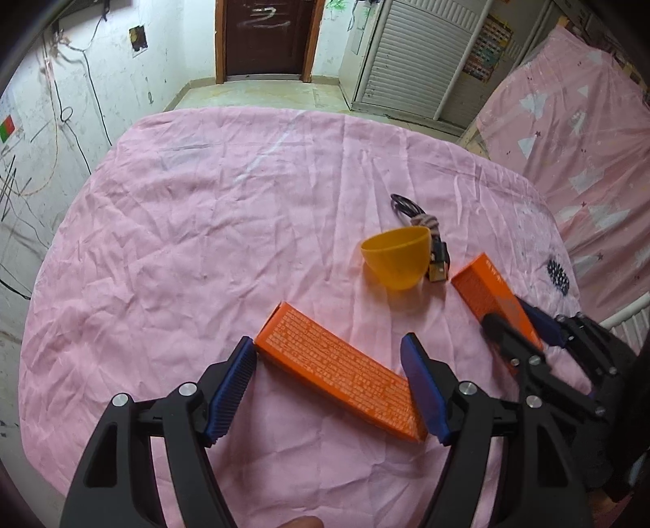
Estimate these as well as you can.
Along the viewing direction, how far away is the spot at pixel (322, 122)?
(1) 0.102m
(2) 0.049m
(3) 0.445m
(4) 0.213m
(4) 0.213m
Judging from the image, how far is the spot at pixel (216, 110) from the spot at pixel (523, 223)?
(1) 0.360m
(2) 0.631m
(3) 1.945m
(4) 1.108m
(1) 0.360m
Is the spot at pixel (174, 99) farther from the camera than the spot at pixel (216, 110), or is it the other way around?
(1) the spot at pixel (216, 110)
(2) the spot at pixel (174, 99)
(2) the spot at pixel (174, 99)
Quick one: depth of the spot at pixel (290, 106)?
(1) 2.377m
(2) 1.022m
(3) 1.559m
(3) 1.559m
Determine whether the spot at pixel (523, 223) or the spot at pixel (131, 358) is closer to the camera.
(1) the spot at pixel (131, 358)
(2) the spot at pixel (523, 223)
(1) the spot at pixel (131, 358)
